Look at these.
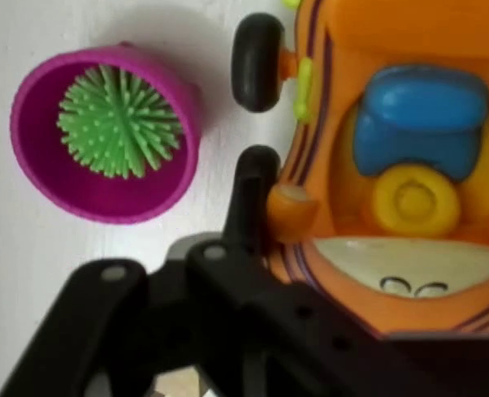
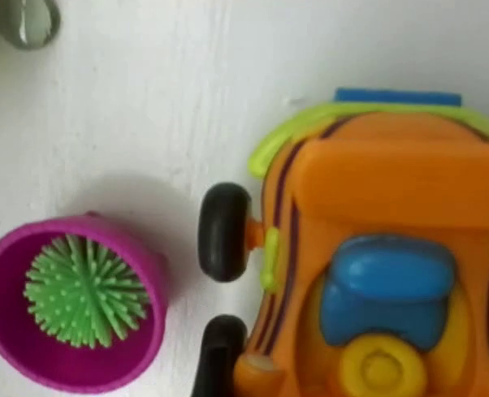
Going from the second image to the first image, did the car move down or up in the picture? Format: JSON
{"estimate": "up"}
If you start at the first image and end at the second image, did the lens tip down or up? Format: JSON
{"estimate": "up"}
